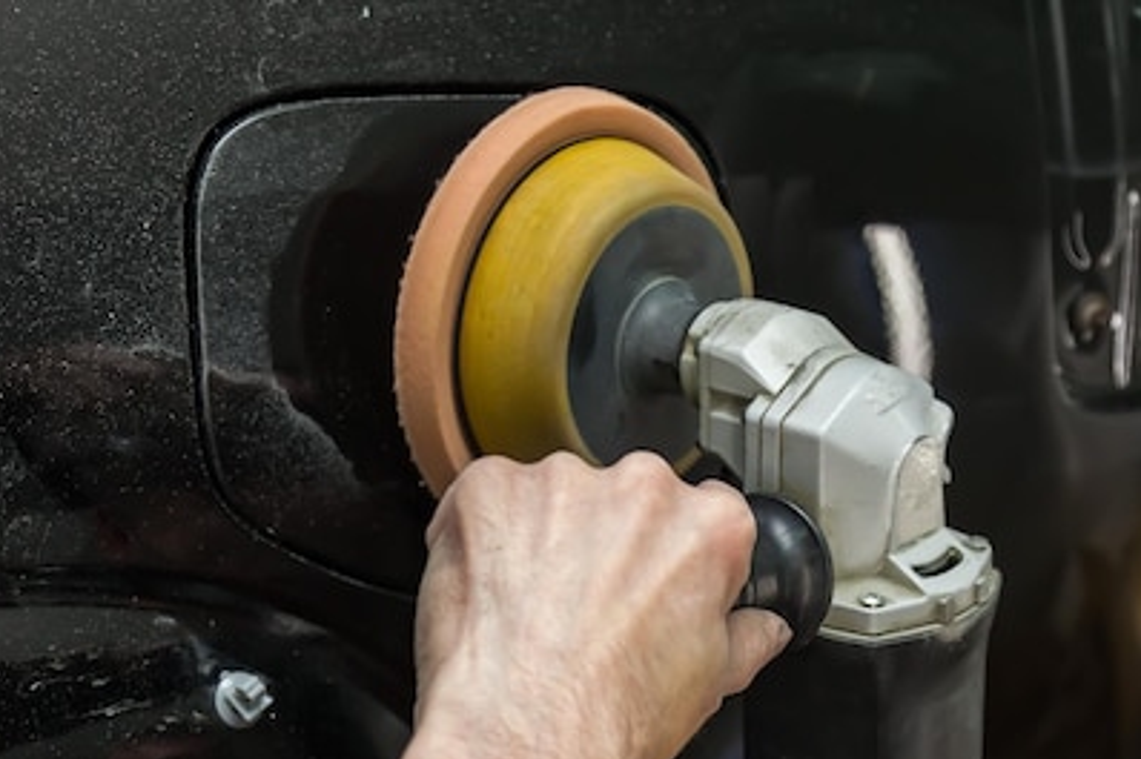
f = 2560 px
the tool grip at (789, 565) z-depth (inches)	31.6
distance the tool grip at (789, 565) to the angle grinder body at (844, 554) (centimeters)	2.7
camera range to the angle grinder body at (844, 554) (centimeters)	82.1
